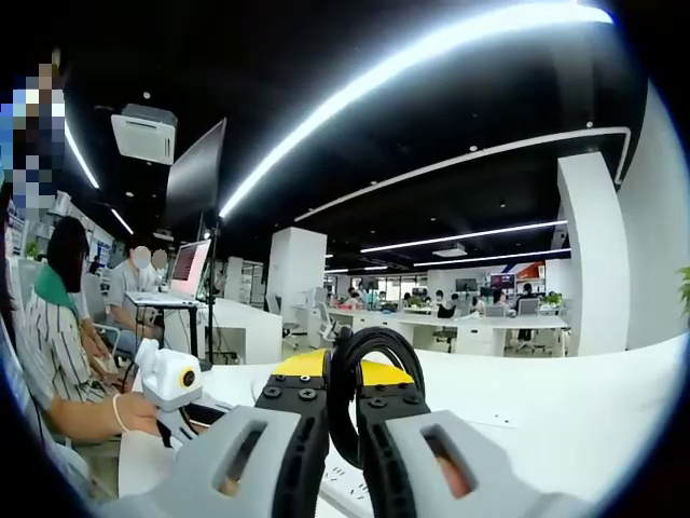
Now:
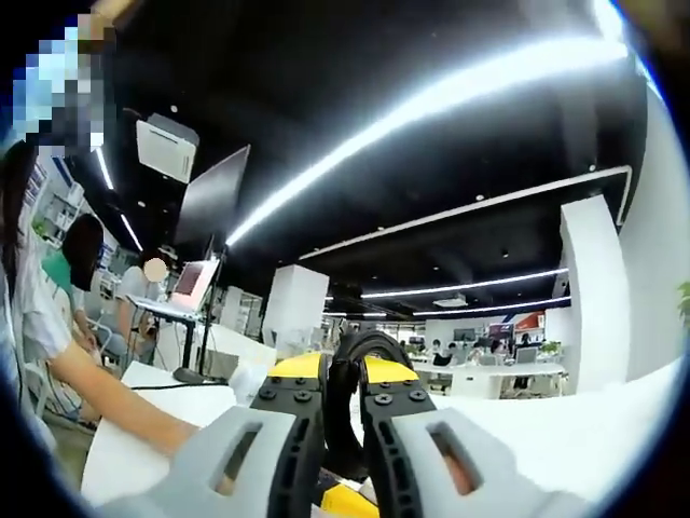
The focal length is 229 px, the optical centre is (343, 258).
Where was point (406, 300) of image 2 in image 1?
[406, 252]
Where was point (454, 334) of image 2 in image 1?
[456, 284]
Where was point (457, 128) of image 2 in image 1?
[446, 80]
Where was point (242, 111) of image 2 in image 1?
[218, 83]
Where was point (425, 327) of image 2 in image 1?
[427, 278]
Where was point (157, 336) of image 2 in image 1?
[164, 323]
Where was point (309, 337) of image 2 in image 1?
[313, 297]
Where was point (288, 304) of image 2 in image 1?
[288, 268]
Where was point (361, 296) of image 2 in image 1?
[361, 251]
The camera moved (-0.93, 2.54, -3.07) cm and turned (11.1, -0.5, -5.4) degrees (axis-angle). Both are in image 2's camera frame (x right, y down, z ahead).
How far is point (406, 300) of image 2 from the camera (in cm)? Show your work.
Same point in image 1: (406, 252)
Lens distortion: small
Without the rotation = (406, 252) rotated by (-11.1, 0.5, 5.4) degrees = (407, 303)
Shift in y = 303 − 300 = 3 px, too small to triangulate
Estimated depth ≈ 542.9 cm
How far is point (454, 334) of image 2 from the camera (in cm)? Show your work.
Same point in image 1: (456, 284)
Lens distortion: too large to triangulate
Estimated depth ≈ 488.6 cm
